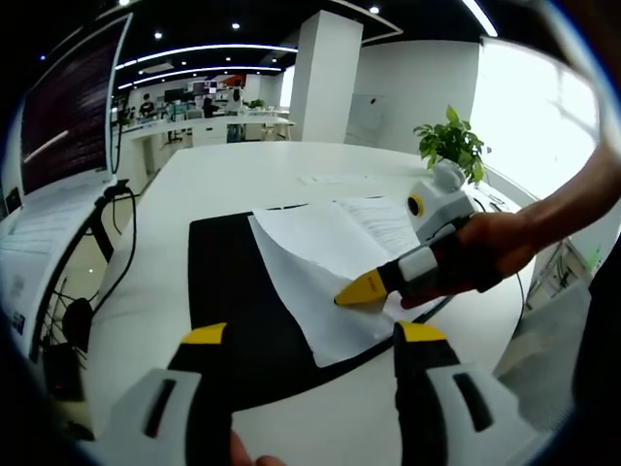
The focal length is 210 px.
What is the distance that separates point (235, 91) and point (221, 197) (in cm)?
438.3

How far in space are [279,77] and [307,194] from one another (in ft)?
24.729

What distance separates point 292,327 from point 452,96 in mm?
2979

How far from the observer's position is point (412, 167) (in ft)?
3.246

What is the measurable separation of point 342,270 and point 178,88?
6078 mm

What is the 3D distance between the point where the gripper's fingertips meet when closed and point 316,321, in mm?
104

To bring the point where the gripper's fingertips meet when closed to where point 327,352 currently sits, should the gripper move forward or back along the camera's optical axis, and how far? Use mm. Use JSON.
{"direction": "forward", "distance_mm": 66}

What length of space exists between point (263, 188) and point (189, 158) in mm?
454

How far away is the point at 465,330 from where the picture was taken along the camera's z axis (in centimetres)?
20.7

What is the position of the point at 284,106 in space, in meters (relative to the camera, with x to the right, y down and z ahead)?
(-0.909, -4.087, 5.626)

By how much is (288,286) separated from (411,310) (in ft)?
0.537

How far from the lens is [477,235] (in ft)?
0.491

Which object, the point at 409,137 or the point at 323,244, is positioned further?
the point at 409,137

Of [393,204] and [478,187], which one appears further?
[478,187]

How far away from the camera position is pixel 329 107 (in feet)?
8.326

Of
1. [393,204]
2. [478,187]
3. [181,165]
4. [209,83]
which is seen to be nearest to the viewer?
[393,204]

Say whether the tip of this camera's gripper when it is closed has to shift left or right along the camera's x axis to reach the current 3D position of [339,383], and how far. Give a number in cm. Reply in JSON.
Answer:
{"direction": "right", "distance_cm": 2.2}

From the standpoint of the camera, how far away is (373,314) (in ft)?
0.739

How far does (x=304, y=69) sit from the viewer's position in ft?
7.282

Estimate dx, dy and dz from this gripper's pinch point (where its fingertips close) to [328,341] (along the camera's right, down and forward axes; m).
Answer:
(0.013, 0.054, 0.077)

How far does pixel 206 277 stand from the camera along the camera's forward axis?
0.791 ft

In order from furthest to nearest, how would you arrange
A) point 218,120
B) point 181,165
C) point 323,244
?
point 218,120
point 181,165
point 323,244

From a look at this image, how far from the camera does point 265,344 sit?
18.4 centimetres

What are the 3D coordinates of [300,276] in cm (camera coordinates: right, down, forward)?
(-1.7, 5.6, 26.7)

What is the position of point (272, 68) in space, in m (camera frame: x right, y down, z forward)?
(-1.406, -5.670, 5.233)

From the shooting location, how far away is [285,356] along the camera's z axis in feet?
0.577

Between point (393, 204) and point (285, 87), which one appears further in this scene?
point (285, 87)
